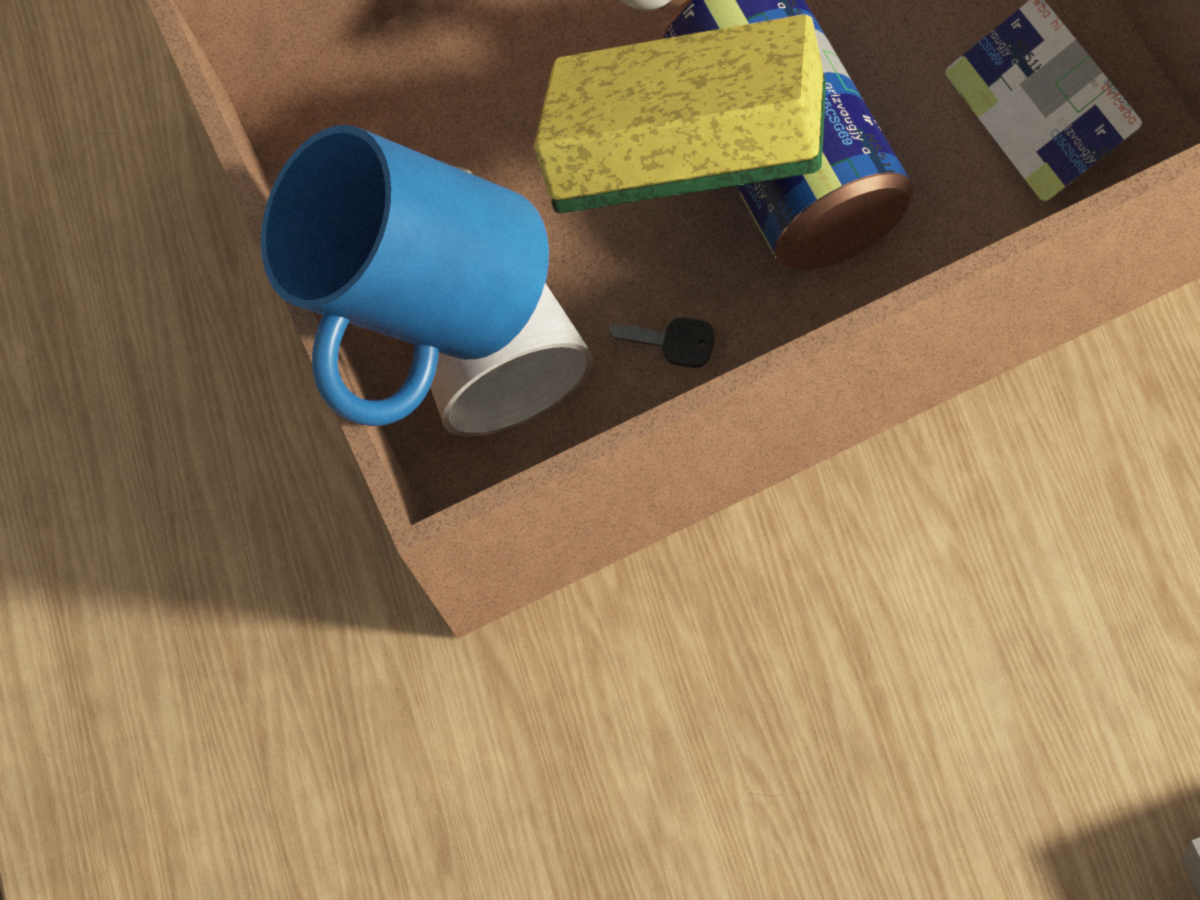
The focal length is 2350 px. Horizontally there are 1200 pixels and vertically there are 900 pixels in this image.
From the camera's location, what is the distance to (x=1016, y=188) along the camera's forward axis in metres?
1.039

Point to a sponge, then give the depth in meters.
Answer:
(683,115), 0.938 meters

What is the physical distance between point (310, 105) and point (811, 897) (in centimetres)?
43.5

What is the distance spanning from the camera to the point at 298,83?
3.626ft

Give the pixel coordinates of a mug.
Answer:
(419, 269)

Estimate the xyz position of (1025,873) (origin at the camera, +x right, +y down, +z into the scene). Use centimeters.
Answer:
(17.0, 16.9, 94.0)

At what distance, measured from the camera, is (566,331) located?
3.231 feet

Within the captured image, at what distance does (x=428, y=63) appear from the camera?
1.100 metres

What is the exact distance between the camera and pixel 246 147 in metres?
1.041

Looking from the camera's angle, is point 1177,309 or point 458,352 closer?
point 458,352

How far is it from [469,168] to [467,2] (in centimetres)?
8.7

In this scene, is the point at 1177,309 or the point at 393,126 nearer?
the point at 1177,309

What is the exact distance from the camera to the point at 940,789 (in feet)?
3.136

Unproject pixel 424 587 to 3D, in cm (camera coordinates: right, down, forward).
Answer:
(-7.0, 5.5, 93.4)

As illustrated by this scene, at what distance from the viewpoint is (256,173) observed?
1.018m

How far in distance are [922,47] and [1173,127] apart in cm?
11.8

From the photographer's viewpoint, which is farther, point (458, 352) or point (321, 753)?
point (321, 753)

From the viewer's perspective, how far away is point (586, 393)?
1032 mm

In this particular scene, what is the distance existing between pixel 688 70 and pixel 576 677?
0.258 metres
